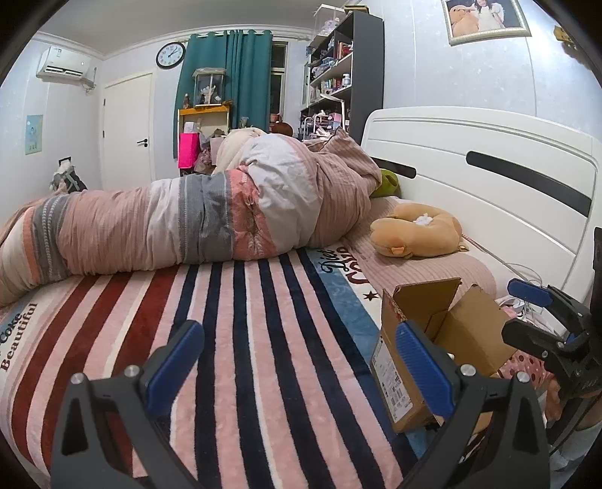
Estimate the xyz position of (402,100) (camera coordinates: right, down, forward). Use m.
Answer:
(0.643, -0.966, 1.109)

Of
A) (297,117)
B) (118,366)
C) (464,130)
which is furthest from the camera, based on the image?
(297,117)

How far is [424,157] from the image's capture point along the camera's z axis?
2.874ft

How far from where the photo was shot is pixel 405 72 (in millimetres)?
1011

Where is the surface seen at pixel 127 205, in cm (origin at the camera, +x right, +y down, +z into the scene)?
(-47.3, -13.5, 49.3)

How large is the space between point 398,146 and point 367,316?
973 mm

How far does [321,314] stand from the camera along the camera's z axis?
1.634 ft

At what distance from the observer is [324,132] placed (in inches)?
63.08

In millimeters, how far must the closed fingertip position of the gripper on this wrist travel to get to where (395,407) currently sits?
262

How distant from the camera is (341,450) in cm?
22.8

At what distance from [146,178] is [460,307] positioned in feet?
11.11

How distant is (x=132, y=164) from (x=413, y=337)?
346.1 centimetres

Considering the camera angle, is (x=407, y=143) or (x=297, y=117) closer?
(x=407, y=143)

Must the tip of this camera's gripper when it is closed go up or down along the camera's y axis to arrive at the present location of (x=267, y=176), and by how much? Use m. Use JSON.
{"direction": "up", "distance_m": 0.244}

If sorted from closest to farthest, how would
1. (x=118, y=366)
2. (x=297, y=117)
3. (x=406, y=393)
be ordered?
(x=406, y=393) < (x=118, y=366) < (x=297, y=117)

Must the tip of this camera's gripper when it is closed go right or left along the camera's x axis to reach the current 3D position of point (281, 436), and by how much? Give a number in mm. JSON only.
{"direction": "left", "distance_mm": 27}

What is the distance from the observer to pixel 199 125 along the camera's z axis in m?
2.28

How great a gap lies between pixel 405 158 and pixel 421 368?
117.3 cm

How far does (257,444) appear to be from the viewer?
23.4 centimetres

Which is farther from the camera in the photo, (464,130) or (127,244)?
(464,130)

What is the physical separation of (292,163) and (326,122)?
68.34 inches

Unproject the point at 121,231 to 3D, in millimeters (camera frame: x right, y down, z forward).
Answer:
(-474, -62, 477)

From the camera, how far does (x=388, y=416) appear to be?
276mm

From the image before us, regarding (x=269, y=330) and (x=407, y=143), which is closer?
(x=269, y=330)

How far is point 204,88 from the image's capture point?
201.4cm

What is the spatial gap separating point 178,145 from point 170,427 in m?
2.70

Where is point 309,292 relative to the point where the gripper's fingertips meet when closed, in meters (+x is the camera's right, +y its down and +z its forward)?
(0.024, 0.060, 0.437)
